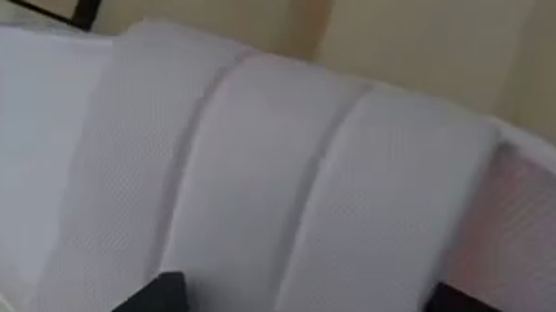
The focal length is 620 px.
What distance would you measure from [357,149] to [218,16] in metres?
0.101

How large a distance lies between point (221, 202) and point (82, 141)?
0.037 meters

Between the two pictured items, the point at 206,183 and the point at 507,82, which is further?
the point at 507,82

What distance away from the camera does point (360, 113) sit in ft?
0.332

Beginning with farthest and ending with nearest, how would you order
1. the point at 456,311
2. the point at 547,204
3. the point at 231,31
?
the point at 231,31 > the point at 547,204 > the point at 456,311

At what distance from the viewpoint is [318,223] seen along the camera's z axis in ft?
0.323

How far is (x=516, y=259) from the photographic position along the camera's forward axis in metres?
0.109

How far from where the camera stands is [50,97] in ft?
0.571

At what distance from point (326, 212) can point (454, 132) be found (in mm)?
23

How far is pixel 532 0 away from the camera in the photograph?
14.0cm

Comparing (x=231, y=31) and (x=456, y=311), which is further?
(x=231, y=31)

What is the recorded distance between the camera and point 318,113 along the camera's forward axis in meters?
0.103

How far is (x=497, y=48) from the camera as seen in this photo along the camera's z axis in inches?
5.62

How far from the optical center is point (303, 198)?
0.100 metres

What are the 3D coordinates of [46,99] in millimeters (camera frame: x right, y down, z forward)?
(-67, -16, 174)

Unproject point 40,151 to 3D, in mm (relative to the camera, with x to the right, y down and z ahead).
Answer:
(-68, -1, 173)

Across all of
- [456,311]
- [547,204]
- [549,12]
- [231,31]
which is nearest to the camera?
[456,311]

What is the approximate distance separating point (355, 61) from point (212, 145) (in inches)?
2.53

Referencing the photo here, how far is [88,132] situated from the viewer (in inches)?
4.84

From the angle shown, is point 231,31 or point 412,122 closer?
point 412,122

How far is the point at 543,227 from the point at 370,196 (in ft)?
0.113

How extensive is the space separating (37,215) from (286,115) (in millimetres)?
100

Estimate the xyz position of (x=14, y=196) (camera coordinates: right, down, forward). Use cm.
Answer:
(-7.8, 1.2, 17.7)
